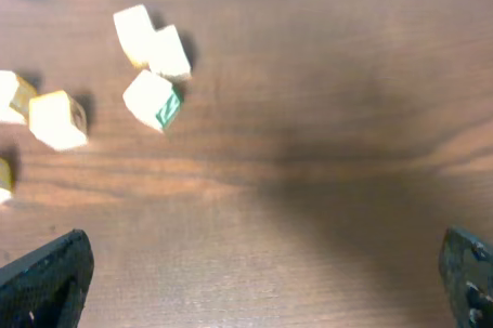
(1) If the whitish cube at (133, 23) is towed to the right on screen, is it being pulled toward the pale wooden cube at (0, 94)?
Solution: no
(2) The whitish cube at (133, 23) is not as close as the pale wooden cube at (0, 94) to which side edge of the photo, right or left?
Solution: left
